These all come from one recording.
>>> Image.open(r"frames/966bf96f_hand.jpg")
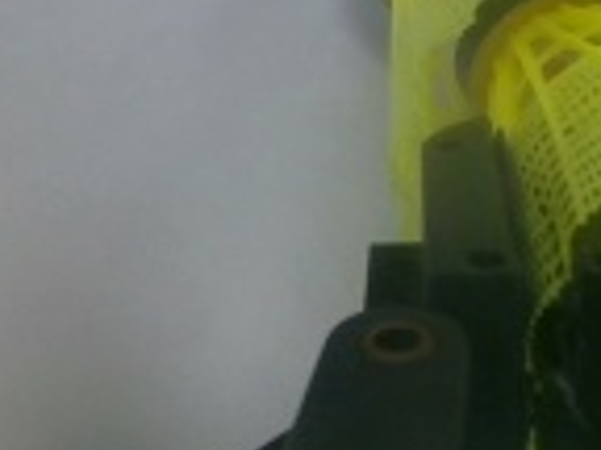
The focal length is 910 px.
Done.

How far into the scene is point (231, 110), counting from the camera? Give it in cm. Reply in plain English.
Approximately 15.6 centimeters.

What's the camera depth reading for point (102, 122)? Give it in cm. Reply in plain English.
Point (102, 122) sits about 15.7 centimeters away.

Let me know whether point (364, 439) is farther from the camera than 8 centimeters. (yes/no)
No.

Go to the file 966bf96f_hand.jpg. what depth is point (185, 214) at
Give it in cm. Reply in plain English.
Point (185, 214) sits about 14.6 centimeters away.

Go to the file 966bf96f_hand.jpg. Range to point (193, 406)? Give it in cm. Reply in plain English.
Somewhere near 12.9 centimeters.

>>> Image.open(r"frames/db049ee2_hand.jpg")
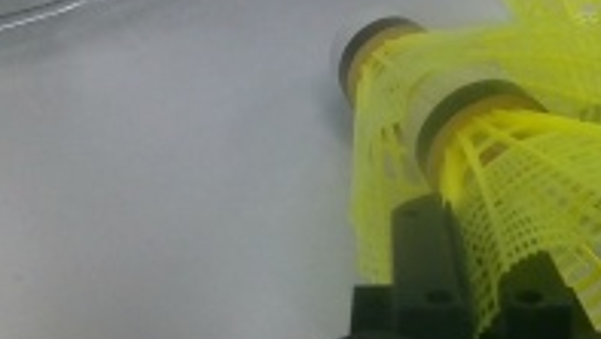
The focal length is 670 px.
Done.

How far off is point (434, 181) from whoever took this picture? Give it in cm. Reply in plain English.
11.4 centimeters or so.

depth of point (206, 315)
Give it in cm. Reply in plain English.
14.4 centimeters, roughly.

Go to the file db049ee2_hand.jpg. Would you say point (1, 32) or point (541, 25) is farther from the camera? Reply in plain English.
Point (1, 32) is further away.

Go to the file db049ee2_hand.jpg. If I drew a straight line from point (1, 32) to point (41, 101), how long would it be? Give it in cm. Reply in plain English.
I get 3.7 centimeters.

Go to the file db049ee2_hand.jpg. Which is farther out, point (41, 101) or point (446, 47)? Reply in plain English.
Point (41, 101) lies farther out.

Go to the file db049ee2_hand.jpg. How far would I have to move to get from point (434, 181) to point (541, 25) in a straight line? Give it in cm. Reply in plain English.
Somewhere around 4.8 centimeters.

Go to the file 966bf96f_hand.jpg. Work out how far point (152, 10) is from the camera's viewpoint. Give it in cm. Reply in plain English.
Estimated at 17.0 centimeters.

